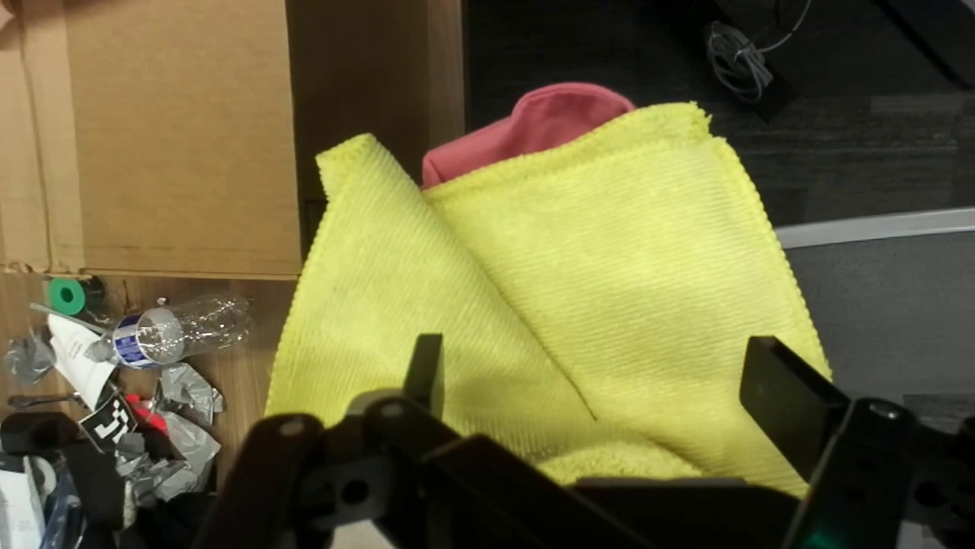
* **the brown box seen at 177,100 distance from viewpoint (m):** 0.33
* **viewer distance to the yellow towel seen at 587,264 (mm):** 178
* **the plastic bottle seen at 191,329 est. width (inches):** 3
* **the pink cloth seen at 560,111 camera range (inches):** 8
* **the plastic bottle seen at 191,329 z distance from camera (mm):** 654
